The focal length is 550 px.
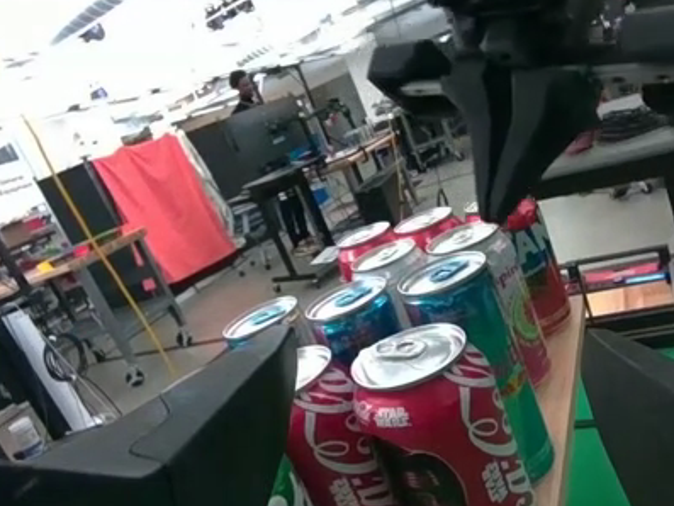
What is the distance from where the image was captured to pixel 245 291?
15.395ft

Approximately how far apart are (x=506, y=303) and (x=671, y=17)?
0.657 feet

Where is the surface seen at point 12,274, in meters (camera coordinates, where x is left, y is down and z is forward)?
(1.655, 0.109, 2.980)

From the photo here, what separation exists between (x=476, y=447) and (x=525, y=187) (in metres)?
0.14

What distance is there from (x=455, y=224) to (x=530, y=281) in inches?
3.02

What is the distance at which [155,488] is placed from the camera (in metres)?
0.06

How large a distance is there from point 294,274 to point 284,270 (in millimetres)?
318

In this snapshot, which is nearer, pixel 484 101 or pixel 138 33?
pixel 484 101

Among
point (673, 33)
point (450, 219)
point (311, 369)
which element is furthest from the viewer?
point (450, 219)

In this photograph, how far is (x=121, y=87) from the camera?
17.011ft

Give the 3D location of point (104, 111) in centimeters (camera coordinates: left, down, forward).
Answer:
(210.0, -129.2, 521.4)

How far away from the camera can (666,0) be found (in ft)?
1.60

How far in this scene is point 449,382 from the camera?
22.6 centimetres

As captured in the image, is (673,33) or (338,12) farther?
(338,12)

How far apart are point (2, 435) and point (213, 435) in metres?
3.63

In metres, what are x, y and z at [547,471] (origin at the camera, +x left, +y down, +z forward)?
(-0.124, 0.128, 0.311)

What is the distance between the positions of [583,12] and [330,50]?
215.63 inches

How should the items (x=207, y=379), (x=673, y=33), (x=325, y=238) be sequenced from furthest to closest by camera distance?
1. (x=325, y=238)
2. (x=673, y=33)
3. (x=207, y=379)

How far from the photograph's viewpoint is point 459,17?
0.28 m

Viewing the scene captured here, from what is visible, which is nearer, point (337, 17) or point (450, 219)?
point (450, 219)

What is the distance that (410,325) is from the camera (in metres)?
0.32

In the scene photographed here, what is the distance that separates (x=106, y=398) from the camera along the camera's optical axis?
3.59 meters

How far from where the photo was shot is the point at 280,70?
535.3 cm
